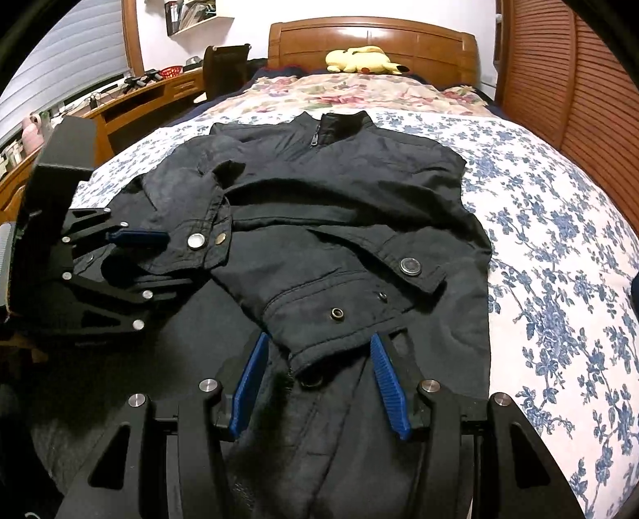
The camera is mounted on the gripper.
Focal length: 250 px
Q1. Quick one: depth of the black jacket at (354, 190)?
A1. ~7.8 inches.

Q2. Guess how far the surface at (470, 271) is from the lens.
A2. ~6.3 inches.

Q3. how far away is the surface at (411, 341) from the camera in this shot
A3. ~5.3 inches.

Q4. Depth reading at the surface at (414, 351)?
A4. ~5.1 inches.

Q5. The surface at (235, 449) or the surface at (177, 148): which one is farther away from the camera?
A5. The surface at (177, 148).

